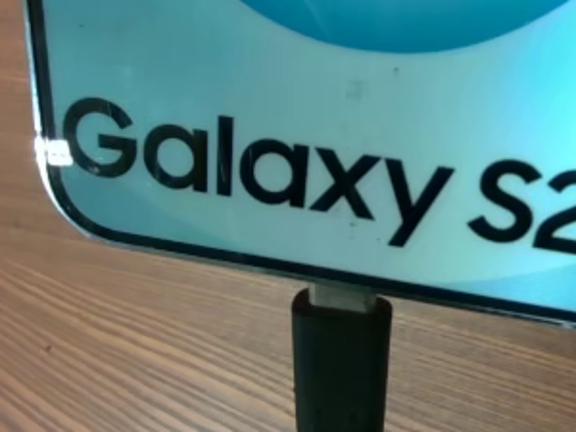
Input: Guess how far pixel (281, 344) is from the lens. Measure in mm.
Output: around 320 mm
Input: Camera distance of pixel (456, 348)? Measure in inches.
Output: around 10.5 in
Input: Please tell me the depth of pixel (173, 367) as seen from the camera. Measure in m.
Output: around 0.361 m
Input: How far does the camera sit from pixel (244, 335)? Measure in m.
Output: around 0.334 m
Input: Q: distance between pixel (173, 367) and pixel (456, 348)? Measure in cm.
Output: around 17.1 cm
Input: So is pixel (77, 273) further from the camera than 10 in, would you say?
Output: yes
